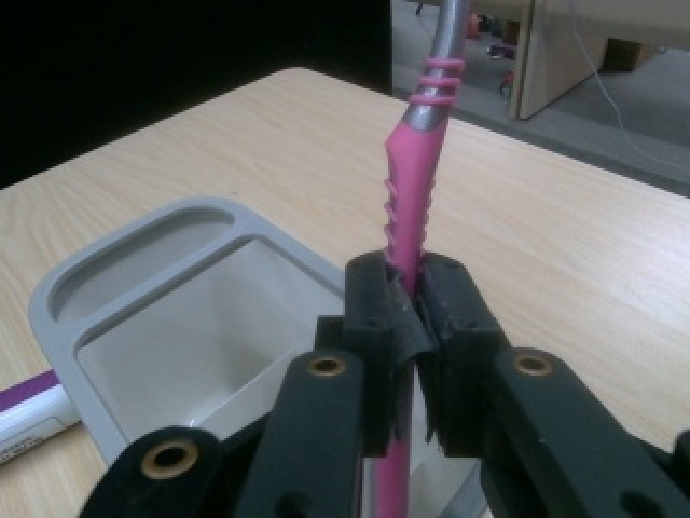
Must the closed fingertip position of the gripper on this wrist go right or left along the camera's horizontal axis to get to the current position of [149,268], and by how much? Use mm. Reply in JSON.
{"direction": "left", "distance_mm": 84}

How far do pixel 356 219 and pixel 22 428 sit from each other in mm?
230

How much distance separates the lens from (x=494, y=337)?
74 millimetres

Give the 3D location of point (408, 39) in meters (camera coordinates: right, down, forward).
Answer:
(0.316, -1.080, 2.295)

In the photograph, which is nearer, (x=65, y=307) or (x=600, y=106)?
(x=65, y=307)

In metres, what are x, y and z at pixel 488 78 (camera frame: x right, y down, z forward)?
(0.609, -0.763, 1.964)

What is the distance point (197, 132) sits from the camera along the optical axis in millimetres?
472

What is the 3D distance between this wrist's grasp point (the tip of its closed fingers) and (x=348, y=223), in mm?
234

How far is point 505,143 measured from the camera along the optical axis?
400 mm

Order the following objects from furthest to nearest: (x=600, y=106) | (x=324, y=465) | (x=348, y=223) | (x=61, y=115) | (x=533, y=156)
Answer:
(x=600, y=106) > (x=61, y=115) > (x=533, y=156) > (x=348, y=223) > (x=324, y=465)

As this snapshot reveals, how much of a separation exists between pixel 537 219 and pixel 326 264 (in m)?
0.227

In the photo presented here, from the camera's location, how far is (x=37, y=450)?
24.0 cm

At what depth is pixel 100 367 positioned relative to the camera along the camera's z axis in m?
0.145

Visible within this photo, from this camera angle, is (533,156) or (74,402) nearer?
(74,402)

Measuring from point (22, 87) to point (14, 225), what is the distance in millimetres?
237

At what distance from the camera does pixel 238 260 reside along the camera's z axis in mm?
172

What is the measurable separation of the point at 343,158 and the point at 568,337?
0.779ft

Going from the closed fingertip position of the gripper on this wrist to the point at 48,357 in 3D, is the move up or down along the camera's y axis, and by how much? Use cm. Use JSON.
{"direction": "down", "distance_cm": 2.1}

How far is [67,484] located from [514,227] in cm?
29.5

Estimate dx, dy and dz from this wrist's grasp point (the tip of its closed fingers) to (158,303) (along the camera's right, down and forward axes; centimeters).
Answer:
(-7.4, 0.8, 4.5)

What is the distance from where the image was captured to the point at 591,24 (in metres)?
1.375

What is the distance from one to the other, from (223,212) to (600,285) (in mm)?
223

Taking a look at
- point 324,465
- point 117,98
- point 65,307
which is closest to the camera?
point 324,465

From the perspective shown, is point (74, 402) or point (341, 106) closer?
point (74, 402)

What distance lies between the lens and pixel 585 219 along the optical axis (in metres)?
0.319

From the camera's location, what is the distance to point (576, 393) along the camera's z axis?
62 mm

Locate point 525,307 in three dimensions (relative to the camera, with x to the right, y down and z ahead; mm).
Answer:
(105, 28, 270)
